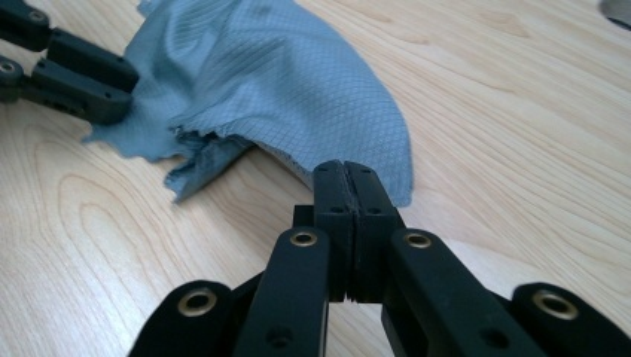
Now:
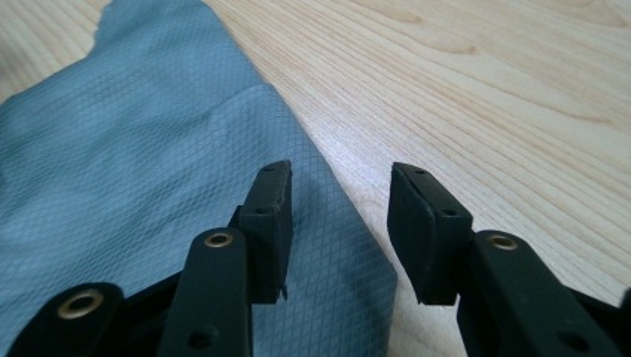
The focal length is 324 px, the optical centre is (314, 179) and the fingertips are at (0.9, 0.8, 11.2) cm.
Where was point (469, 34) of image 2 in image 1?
[424, 32]
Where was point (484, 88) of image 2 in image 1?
[432, 65]
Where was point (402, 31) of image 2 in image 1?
[377, 26]
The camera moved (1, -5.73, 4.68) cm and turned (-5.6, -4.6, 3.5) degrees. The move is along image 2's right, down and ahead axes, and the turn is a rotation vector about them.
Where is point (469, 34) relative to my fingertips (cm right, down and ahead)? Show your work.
Match in image 1: (424, 32)
Lens distortion: small
With the camera's turn undone = (424, 32) rotated by (5.6, 4.6, -3.5) degrees = (450, -22)
Shift in y = -22 − 34 = -56 px
Pixels from centre = -22 − 179 = -201 px
Depth = (focal length × move down − pixels from centre × move ahead) ÷ shift = (324 × (-5.73) − (-201) × 4.68) ÷ (-56) = (-1856.52 − (-940.68)) ÷ (-56) = -915.84 ÷ (-56) = 16.4 cm
Right of the camera = (x − centre x) × depth ÷ focal length = (469 − 314) × 16.4 ÷ 324 = 7.8 cm
Down from the camera = (y − centre y) × depth ÷ focal length = (34 − 179) × 16.4 ÷ 324 = -7.3 cm
Offset = (right, down, depth) − fingertips = (7.8, -7.3, 16.4) − (0.9, 0.8, 11.2) = (6.9, -8.1, 5.2) cm
Would closing now pinch that exact spot? no
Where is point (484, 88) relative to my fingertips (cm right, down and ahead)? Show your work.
Match in image 1: (432, 65)
Lens distortion: small
With the camera's turn undone = (432, 65) rotated by (5.6, 4.6, -3.5) degrees = (459, 15)
Shift in y = 15 − 88 = -73 px
Pixels from centre = 15 − 179 = -164 px
Depth = (focal length × move down − pixels from centre × move ahead) ÷ shift = (324 × (-5.73) − (-164) × 4.68) ÷ (-73) = (-1856.52 − (-767.52)) ÷ (-73) = -1089 ÷ (-73) = 14.9 cm
Right of the camera = (x − centre x) × depth ÷ focal length = (484 − 314) × 14.9 ÷ 324 = 7.8 cm
Down from the camera = (y − centre y) × depth ÷ focal length = (88 − 179) × 14.9 ÷ 324 = -4.2 cm
Offset = (right, down, depth) − fingertips = (7.8, -4.2, 14.9) − (0.9, 0.8, 11.2) = (6.9, -5.0, 3.7) cm
Would closing now pinch that exact spot? no
